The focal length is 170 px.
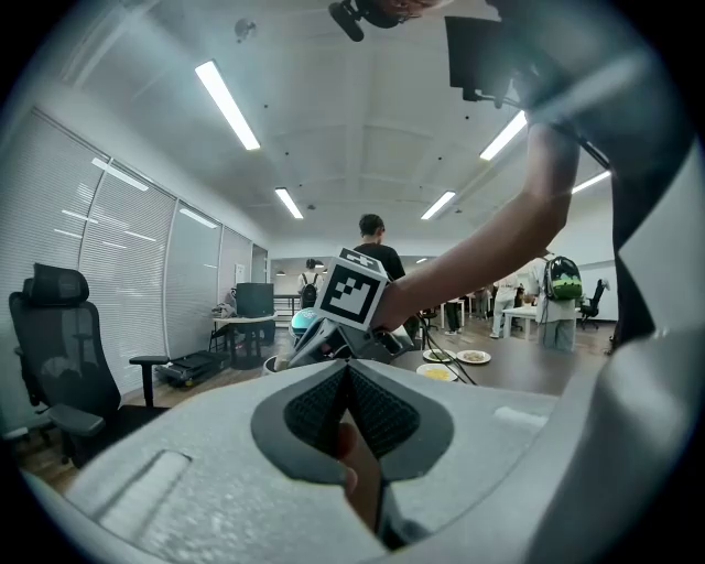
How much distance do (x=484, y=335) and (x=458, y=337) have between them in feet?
2.31

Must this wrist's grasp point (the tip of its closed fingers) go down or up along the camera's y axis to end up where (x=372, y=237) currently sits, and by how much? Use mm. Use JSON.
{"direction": "up", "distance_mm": 415}

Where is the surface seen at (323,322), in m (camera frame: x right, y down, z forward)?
(-0.036, 0.062, 0.233)

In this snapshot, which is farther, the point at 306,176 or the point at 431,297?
the point at 306,176

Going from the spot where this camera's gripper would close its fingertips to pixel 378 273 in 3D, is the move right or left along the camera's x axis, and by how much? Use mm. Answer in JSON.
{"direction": "right", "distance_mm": 24}

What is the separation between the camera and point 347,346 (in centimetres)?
21.0

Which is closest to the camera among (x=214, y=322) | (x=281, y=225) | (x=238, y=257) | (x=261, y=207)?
(x=214, y=322)

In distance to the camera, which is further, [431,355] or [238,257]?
[238,257]

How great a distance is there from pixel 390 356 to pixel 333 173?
411.4 centimetres

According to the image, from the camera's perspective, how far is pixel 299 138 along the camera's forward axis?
2.40 m

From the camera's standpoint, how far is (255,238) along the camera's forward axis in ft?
12.81

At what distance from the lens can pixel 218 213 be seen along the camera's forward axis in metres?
2.51

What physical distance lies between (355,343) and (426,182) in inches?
178.29

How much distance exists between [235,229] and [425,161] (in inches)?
167.30

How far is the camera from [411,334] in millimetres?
1138

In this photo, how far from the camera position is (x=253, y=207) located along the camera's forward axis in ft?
12.25

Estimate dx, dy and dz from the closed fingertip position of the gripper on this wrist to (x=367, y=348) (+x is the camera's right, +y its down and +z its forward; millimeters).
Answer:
(14, 31, 80)

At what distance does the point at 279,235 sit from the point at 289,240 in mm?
379

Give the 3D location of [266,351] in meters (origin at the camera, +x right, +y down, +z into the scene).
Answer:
(-1.525, 1.354, 2.754)

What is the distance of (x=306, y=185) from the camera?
12.371ft

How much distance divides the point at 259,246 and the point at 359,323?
15.500 ft

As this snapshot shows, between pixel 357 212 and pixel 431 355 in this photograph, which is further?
pixel 357 212

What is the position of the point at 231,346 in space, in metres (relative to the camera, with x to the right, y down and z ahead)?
(-1.833, 1.065, 2.203)

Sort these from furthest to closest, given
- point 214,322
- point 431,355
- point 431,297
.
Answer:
point 214,322 > point 431,355 > point 431,297

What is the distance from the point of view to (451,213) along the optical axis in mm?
4575

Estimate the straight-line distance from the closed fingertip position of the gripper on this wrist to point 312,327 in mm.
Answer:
167

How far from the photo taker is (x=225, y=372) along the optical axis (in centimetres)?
180.8
